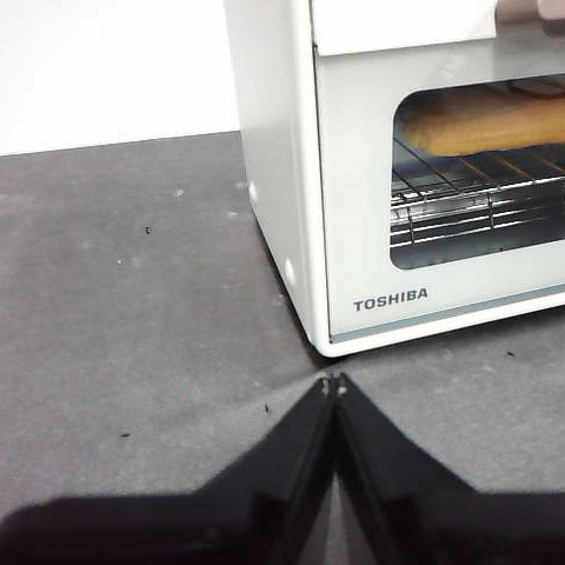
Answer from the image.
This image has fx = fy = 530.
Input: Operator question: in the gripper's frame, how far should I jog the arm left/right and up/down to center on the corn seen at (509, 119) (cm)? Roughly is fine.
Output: 11 cm right, 5 cm up
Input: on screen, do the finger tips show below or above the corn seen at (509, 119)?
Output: Below
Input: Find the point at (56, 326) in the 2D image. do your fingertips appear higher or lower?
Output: Lower
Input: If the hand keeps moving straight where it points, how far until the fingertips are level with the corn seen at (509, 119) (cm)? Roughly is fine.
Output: About 24 cm
